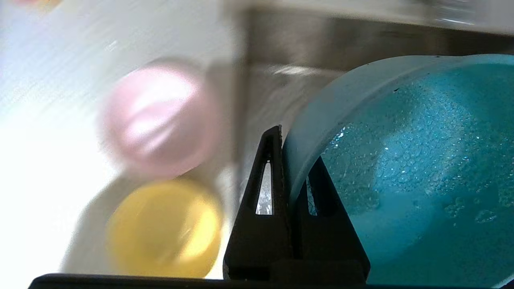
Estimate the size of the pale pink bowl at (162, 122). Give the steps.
True span ≈ 14.8 cm
Opposite edges: (158, 65), (166, 177)
Span in the image = √((166 − 158)² + (177 − 65)²) = 112 px
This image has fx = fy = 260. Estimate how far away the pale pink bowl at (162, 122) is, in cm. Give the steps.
Depth = focal length × true span ÷ span in the image = 260 × 14.8 ÷ 112 = 34.4 cm
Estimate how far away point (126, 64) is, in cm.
33.8
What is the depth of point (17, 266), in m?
0.320
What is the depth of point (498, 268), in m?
0.133
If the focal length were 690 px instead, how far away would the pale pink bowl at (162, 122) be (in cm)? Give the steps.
Depth = focal length × true span ÷ span in the image = 690 × 14.8 ÷ 112 = 91.2 cm
